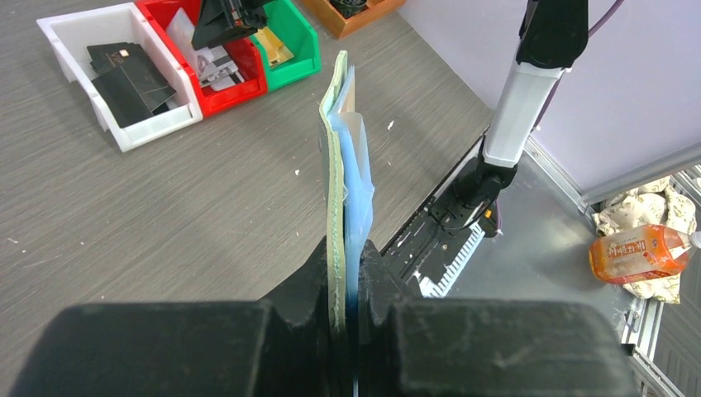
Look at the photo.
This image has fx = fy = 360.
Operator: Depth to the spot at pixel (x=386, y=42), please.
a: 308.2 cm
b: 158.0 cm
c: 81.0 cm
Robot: c: 81.0 cm
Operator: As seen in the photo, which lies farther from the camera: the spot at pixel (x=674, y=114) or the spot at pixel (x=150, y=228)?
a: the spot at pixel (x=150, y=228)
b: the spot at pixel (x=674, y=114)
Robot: b: the spot at pixel (x=674, y=114)
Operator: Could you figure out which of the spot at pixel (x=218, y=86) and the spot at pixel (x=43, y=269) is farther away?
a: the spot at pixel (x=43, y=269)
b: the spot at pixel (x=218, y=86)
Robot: b: the spot at pixel (x=218, y=86)
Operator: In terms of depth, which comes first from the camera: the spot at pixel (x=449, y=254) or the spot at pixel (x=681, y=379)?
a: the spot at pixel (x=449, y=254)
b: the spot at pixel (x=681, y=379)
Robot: a: the spot at pixel (x=449, y=254)
